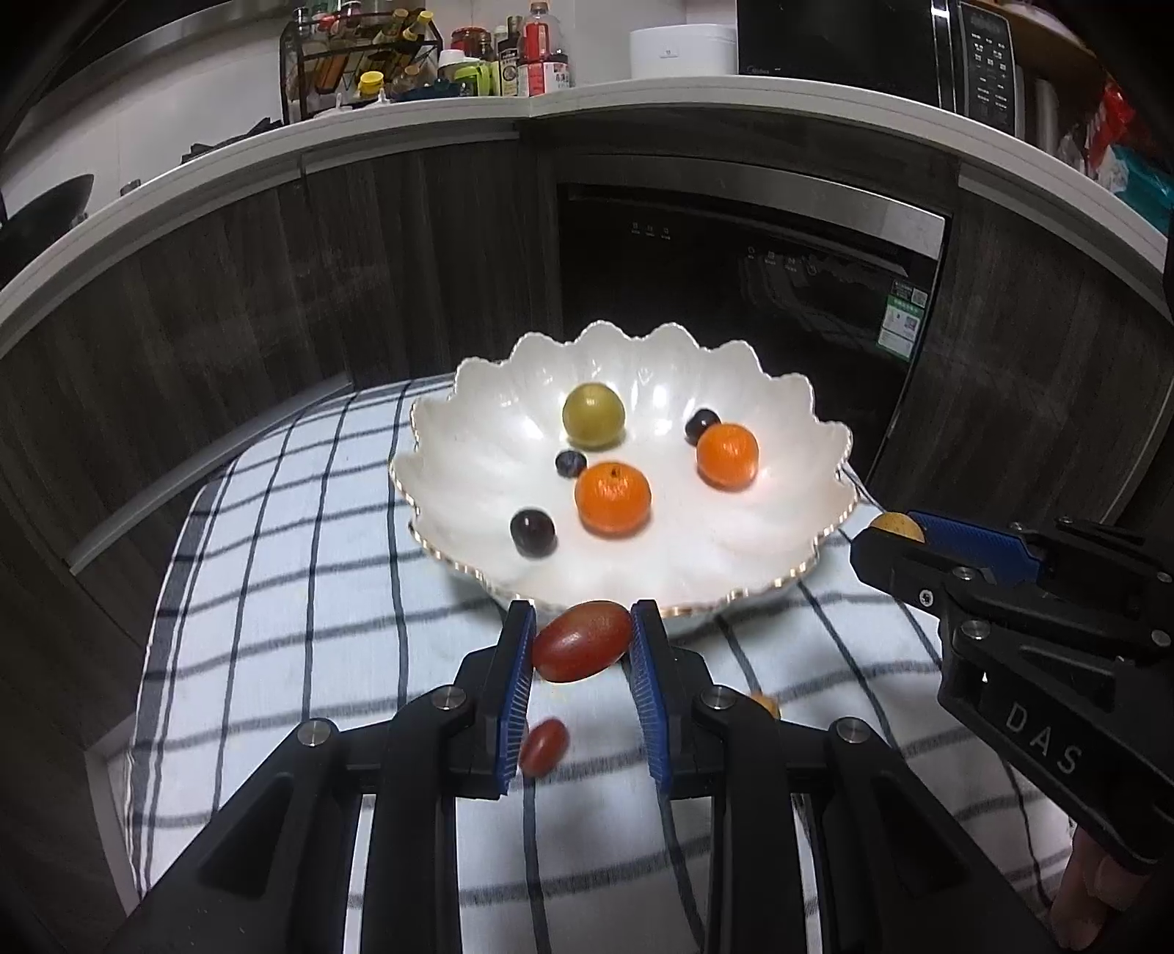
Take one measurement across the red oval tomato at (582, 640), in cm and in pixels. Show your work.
Real span ≈ 1.9 cm
Edge pixels: (567, 610), (598, 673)
Apparent span = √((598 − 567)² + (673 − 610)²) = 70 px
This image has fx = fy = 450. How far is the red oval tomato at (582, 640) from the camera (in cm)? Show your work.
Depth = focal length × real span ÷ apparent span = 450 × 1.9 ÷ 70 = 12.2 cm
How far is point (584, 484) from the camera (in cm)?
27.5
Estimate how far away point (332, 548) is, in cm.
28.9
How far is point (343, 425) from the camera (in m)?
0.40
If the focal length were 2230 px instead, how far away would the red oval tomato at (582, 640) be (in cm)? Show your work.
Depth = focal length × real span ÷ apparent span = 2230 × 1.9 ÷ 70 = 60.5 cm
